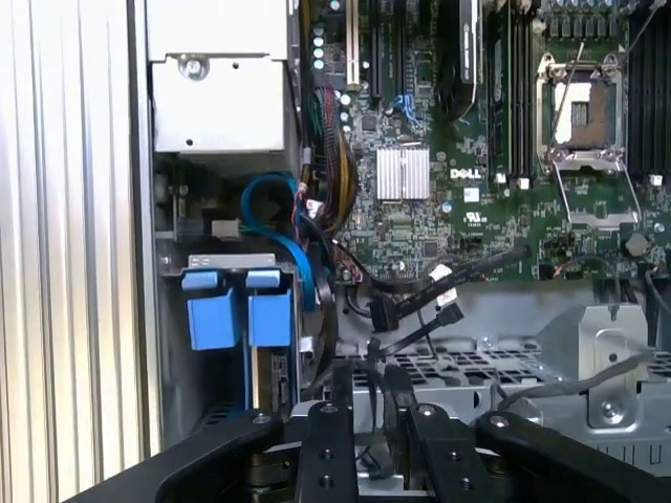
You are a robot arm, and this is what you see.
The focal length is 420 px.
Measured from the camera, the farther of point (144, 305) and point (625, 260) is point (625, 260).
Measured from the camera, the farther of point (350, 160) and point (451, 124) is point (451, 124).
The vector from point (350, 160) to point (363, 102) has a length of 10 cm.
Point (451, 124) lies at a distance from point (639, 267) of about 21 cm.
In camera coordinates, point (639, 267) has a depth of 36 cm.
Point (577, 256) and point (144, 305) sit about 34 cm from each other.
